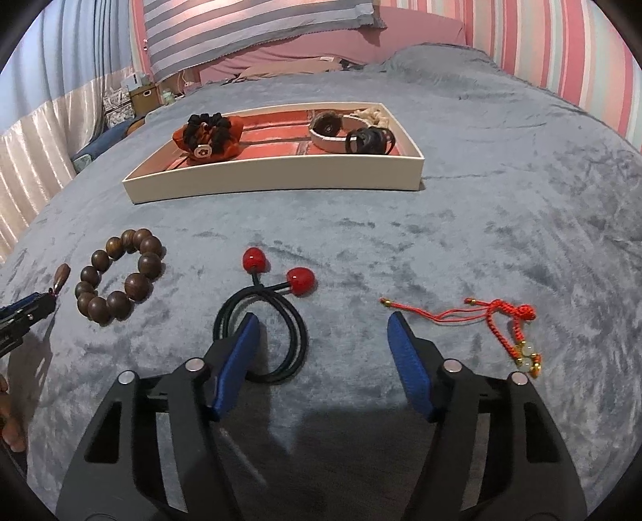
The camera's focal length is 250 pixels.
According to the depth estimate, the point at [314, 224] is 0.19 meters from the camera.
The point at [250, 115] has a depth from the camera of 0.38 meters.
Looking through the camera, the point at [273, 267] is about 0.16 meters away.
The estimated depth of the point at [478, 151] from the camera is 0.28 meters.
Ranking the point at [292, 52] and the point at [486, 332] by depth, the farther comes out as the point at [292, 52].
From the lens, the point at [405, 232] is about 0.17 meters away.
